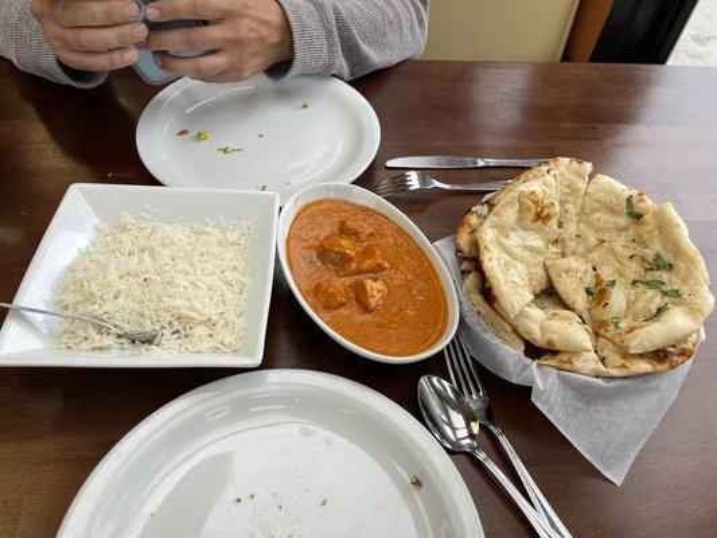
Grasp planning: width of the white ceramic bowl seen at (396, 218)? Use centimetres. Digits only.
12.9
Tell me the distance from the viewpoint to the white dinner plate seen at (261, 132). Use centimetres. Digits only.
82.3
How distant is the white ceramic bowl seen at (396, 218) from the white parchment paper seen at (575, 396)? Use centimetres. Digits only.
22.5
